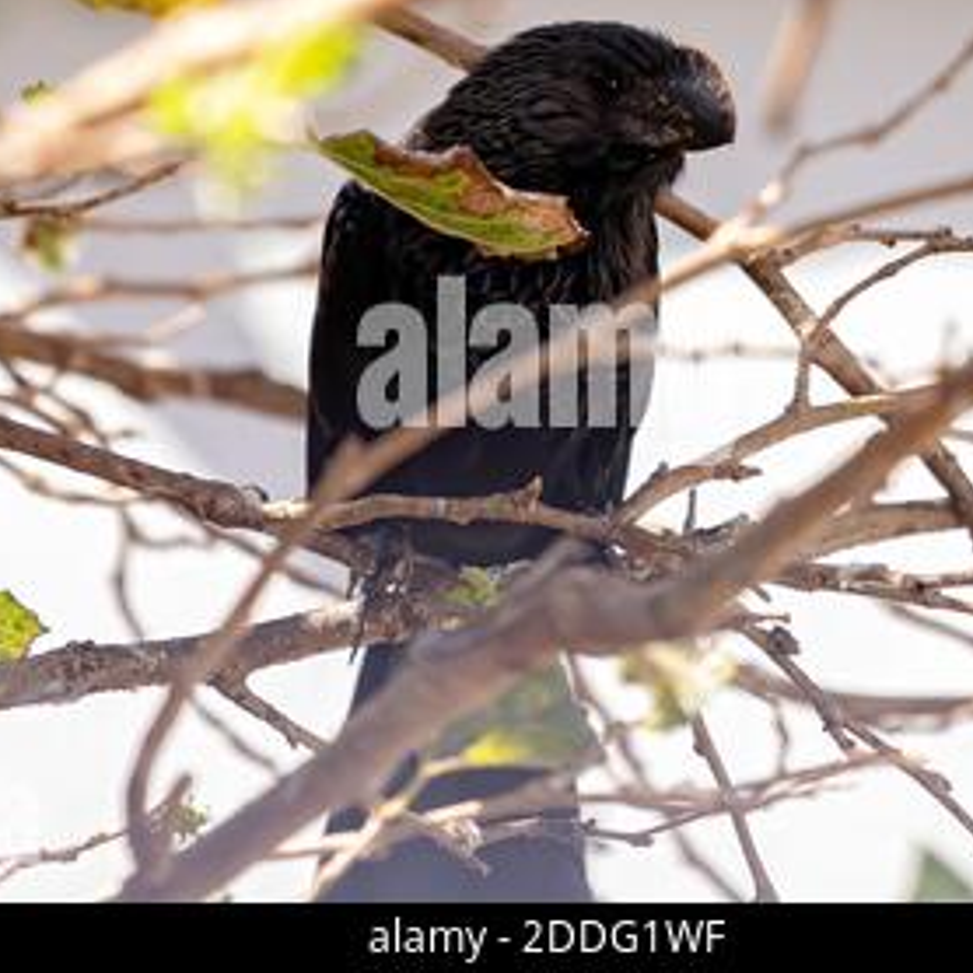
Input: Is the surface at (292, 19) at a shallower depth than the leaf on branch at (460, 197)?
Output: Yes.
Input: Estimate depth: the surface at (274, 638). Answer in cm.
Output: About 148.1 centimetres from the camera.
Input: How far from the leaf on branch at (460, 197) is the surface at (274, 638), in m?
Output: Looks like 0.408 metres.
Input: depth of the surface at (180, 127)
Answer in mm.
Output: Around 906 millimetres.
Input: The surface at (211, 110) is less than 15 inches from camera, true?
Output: No.
